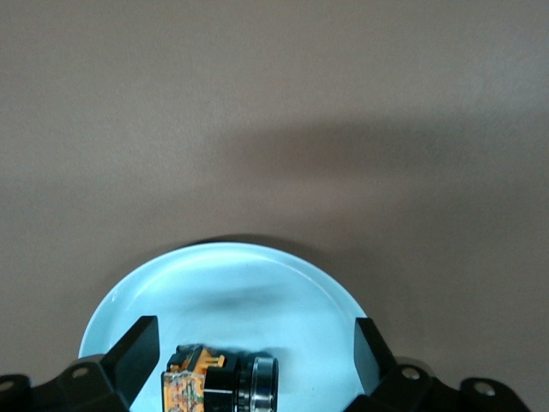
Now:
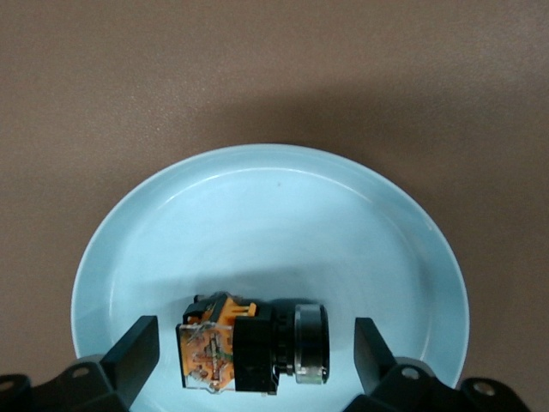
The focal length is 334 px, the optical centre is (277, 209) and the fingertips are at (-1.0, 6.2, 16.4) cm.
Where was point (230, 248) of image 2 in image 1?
[207, 310]
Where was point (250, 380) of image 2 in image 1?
out of view
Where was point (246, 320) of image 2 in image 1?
[215, 371]
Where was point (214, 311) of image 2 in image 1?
[192, 361]
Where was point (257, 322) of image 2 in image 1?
[224, 373]
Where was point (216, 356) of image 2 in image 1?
[191, 398]
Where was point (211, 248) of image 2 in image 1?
[192, 309]
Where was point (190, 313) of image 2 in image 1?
[172, 362]
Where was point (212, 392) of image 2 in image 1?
out of view
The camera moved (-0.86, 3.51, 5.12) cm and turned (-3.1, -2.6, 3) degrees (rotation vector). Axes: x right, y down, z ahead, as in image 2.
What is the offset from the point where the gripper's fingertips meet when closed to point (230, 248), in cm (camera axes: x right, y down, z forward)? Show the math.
Match in image 1: (207, 310)
Lens distortion: small
Without the rotation = (207, 310) rotated by (3.1, 2.6, -3) degrees = (228, 293)
Parallax in y = 293 - 248 = 45 px
Pixels from centre = 293 - 209 = 84 px
Depth = (focal length · move down - pixels from centre · move ahead) / parallax = (334 · 3.51 - 84 · 5.12) / 45 = (1172.34 - 430.08) / 45 = 742.26 / 45 = 16.5 cm
Right of the camera = (x - centre x) · depth / focal length = (230 - 277) · 16.5 / 334 = -2.3 cm
Down from the camera = (y - centre y) · depth / focal length = (248 - 209) · 16.5 / 334 = 1.9 cm
Offset = (right, down, depth) - fingertips = (-2.3, 1.9, 16.5) - (-1.0, 6.2, 16.4) = (-1.3, -4.3, 0.1) cm
Between the fingers? no
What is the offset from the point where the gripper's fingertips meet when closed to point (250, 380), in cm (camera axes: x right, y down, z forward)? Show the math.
Match in image 1: out of view, so can't triangulate
Estimated depth ≈ 14.5 cm
Right of the camera = (x - centre x) · depth / focal length = (250 - 277) · 14.5 / 334 = -1.2 cm
Down from the camera = (y - centre y) · depth / focal length = (380 - 209) · 14.5 / 334 = 7.4 cm
Offset = (right, down, depth) - fingertips = (-1.2, 7.4, 14.5) - (-1.0, 6.2, 16.4) = (-0.2, 1.2, -1.9) cm
Between the fingers? maybe
